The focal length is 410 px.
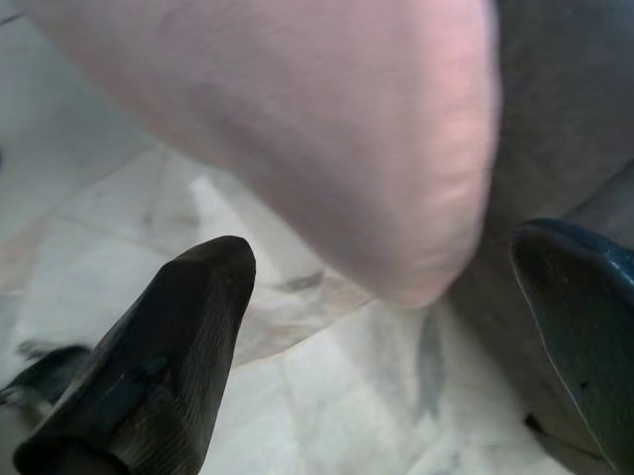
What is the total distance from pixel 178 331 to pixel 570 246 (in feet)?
0.242

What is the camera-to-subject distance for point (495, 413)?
2.946 feet

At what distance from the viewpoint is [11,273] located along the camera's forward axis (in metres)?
0.576

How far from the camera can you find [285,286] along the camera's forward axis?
72.2 centimetres

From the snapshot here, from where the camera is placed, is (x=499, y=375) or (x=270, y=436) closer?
(x=270, y=436)

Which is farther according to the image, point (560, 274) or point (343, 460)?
point (343, 460)

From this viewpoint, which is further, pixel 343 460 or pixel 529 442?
pixel 529 442

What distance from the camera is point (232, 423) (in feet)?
2.165

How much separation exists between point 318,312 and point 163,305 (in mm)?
690

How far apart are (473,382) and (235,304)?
92.8 cm

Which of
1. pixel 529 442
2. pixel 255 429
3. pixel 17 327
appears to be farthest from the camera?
pixel 529 442

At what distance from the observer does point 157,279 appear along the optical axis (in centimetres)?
7.1

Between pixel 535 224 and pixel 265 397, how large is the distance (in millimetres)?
671

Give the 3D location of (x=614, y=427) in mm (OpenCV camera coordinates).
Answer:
(49, 31, 65)

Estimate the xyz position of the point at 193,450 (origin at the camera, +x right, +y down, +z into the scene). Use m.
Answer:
(-0.020, 0.035, 0.065)

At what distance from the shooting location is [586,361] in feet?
0.241

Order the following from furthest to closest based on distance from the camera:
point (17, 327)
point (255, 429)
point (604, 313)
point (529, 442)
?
point (529, 442) → point (255, 429) → point (17, 327) → point (604, 313)

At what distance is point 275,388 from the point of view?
0.696 m

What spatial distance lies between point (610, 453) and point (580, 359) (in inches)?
0.64

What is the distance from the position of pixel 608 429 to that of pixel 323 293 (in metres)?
0.689

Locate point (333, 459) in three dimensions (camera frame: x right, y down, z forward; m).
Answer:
(0.030, 0.407, 0.730)

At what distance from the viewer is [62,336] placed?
0.589m

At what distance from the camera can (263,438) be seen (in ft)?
2.227
